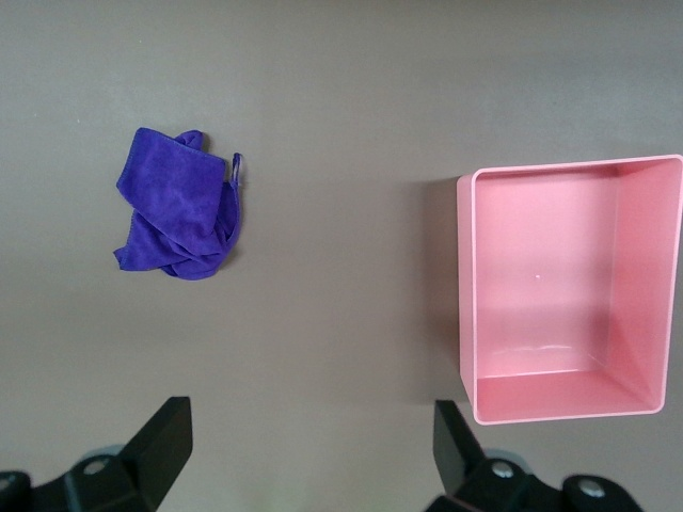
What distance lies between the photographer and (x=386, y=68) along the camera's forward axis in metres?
0.532

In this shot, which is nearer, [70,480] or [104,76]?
[70,480]

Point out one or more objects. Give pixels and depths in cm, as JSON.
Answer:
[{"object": "cloth", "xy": [176, 205], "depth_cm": 55.1}]

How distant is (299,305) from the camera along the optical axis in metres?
0.599

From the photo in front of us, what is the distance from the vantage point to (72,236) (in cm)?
57.8

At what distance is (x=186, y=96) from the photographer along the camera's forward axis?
540 mm

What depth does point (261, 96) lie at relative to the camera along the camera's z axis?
21.25 inches

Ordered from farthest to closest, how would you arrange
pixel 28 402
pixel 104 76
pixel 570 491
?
pixel 28 402, pixel 104 76, pixel 570 491

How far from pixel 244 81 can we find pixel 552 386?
1.955ft

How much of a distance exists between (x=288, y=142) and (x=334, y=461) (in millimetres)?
492

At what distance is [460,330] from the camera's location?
599 mm

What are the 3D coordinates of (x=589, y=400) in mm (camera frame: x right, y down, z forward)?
(330, 192, 550)

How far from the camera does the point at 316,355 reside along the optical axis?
615 mm

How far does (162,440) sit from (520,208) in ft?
1.799

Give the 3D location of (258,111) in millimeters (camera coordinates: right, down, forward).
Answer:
(-113, -193, 544)

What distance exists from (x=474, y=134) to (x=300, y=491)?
23.86 inches

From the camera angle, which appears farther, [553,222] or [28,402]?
[28,402]

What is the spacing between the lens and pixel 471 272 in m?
0.509
